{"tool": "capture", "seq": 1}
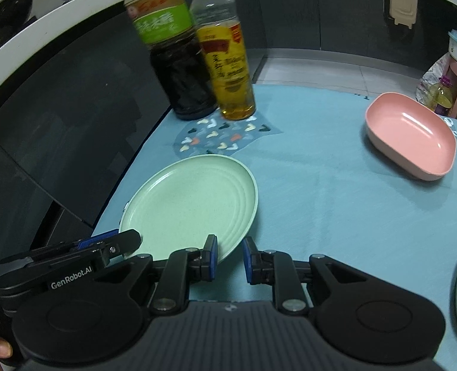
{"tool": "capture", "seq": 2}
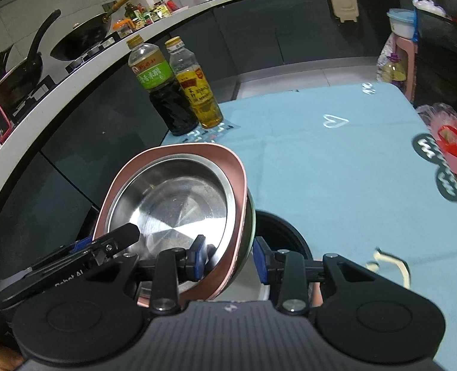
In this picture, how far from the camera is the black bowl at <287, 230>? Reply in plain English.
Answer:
It's roughly 24.0 centimeters from the lens.
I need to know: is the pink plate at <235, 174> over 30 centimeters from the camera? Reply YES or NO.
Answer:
NO
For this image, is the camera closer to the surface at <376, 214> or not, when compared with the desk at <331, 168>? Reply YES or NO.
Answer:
YES
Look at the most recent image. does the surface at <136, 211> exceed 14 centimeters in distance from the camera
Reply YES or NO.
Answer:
YES
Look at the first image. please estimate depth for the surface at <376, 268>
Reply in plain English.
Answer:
Roughly 17.2 centimeters.
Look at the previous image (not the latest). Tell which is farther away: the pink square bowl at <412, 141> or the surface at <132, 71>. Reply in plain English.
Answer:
The surface at <132, 71> lies farther out.
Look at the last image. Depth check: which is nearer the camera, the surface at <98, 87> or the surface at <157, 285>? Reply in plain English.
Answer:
Looks like the surface at <157, 285>.
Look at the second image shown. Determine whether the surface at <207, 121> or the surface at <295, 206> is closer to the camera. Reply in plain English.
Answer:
The surface at <295, 206> is nearer the lens.
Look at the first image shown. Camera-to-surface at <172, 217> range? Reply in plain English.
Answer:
Estimated at 19.8 centimeters.
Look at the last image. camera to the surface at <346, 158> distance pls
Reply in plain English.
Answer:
About 32.4 centimeters.
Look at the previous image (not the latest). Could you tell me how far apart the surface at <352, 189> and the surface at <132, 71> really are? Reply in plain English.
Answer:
It's about 49.3 centimeters.
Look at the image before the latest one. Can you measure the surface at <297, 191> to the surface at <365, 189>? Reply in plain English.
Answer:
Best guess: 8.2 centimeters.
